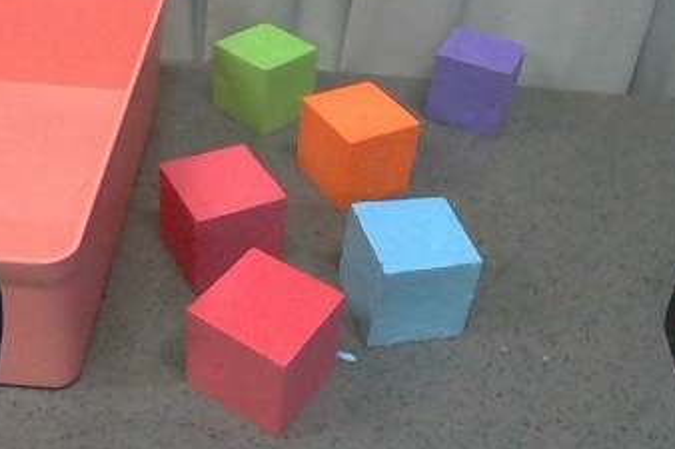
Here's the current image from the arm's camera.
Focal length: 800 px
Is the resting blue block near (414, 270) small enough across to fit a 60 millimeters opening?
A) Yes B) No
B
